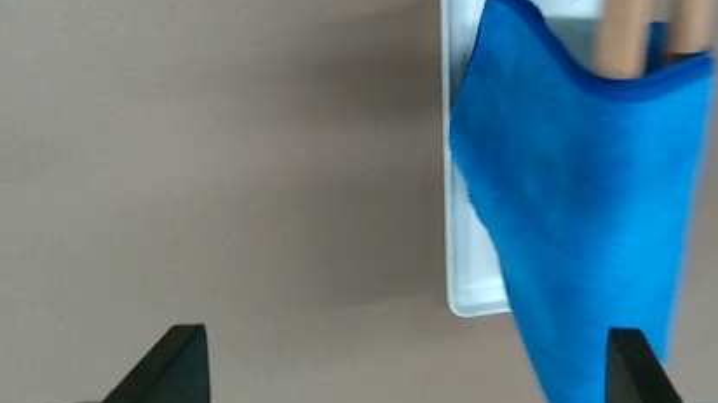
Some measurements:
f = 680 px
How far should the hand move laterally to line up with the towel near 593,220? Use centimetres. Right: 6.2 cm.
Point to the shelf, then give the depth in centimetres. There isn't a shelf in this view.
